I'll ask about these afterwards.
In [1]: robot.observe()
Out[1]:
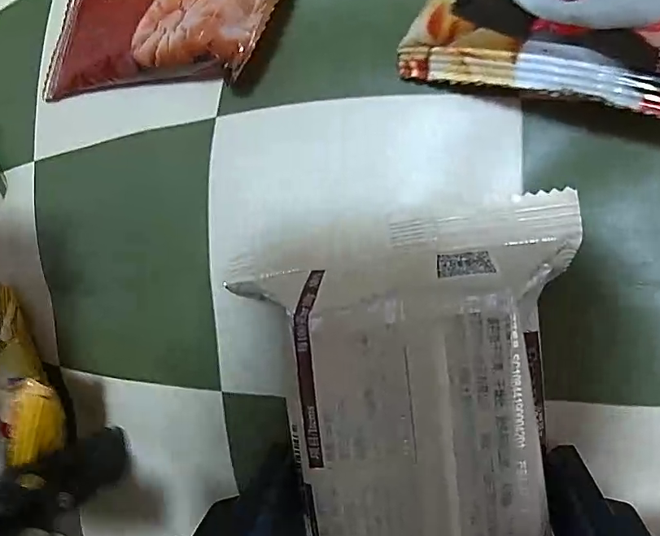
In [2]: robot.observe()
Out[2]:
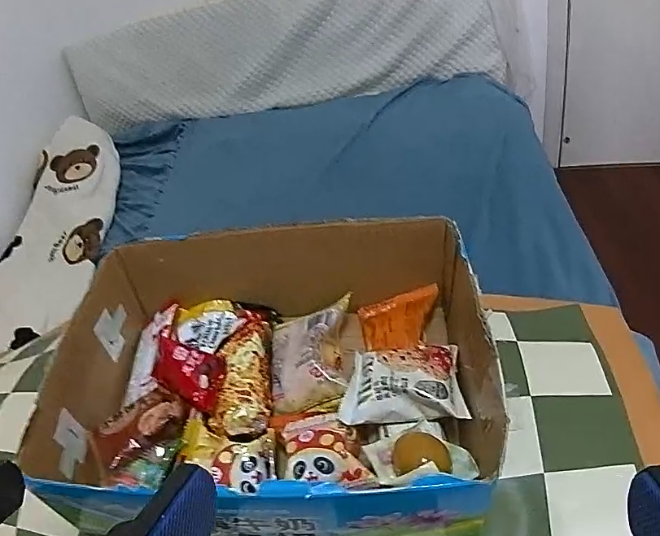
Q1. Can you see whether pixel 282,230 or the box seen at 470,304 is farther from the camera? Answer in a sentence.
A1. Pixel 282,230 is deeper.

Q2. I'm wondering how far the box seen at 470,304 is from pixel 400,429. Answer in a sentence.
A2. I get 108 mm.

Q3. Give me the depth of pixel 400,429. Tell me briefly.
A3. Somewhere near 355 mm.

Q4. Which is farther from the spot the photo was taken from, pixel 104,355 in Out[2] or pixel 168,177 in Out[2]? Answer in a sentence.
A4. Pixel 168,177 in Out[2] is further away.

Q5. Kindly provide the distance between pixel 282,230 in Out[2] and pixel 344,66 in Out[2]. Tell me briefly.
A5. Just about 1253 mm.

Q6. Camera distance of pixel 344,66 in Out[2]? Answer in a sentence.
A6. That's 1542 mm.

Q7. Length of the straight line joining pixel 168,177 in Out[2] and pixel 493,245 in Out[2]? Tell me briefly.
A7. Just about 975 mm.

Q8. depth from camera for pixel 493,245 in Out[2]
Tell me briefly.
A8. Depth: 956 mm.

